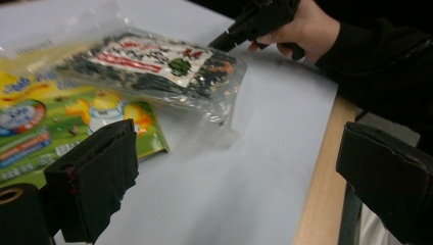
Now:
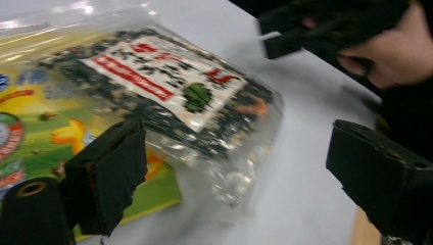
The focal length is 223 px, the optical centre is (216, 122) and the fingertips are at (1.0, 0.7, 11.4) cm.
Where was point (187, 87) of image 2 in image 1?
[170, 62]
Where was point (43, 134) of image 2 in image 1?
[59, 109]
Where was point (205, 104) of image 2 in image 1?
[187, 70]
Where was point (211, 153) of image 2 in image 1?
[199, 96]
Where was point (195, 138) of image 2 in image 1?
[185, 90]
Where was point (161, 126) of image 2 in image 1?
[160, 86]
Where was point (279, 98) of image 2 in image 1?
[240, 61]
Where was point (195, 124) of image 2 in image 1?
[182, 82]
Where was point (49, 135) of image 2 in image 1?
[64, 110]
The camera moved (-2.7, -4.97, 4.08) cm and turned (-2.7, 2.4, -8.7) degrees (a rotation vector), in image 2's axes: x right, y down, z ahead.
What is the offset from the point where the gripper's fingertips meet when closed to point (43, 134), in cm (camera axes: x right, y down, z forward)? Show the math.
Match in image 1: (59, 109)
Lens distortion: small
Without the rotation = (59, 109) rotated by (2.7, -2.4, 8.7) degrees = (48, 73)
Disparity in y = 73 − 134 = -61 px
Pixels from centre = 73 − 122 = -49 px
Depth = (focal length × move down − pixels from centre × move ahead) / disparity = (223 × (-4.97) − (-49) × 4.08) / (-61) = (-1108.31 − (-199.92)) / (-61) = -908.39 / (-61) = 14.9 cm
Right of the camera = (x − centre x) × depth / focal length = (43 − 216) × 14.9 / 223 = -11.6 cm
Down from the camera = (y − centre y) × depth / focal length = (134 − 122) × 14.9 / 223 = 0.8 cm
Offset = (right, down, depth) − fingertips = (-11.6, 0.8, 14.9) − (1.0, 0.7, 11.4) = (-12.6, 0.1, 3.5) cm
Between the fingers? no
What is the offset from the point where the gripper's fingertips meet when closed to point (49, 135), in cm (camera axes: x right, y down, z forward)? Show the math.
Match in image 1: (64, 110)
Lens distortion: small
Without the rotation = (64, 110) rotated by (2.7, -2.4, 8.7) degrees = (53, 74)
Disparity in y = 74 − 135 = -61 px
Pixels from centre = 74 − 122 = -48 px
Depth = (focal length × move down − pixels from centre × move ahead) / disparity = (223 × (-4.97) − (-48) × 4.08) / (-61) = (-1108.31 − (-195.84)) / (-61) = -912.47 / (-61) = 15.0 cm
Right of the camera ≈ -11.4 cm
Down from the camera ≈ 0.8 cm
Offset = (right, down, depth) − fingertips = (-11.4, 0.8, 15.0) − (1.0, 0.7, 11.4) = (-12.4, 0.1, 3.6) cm
Between the fingers? no
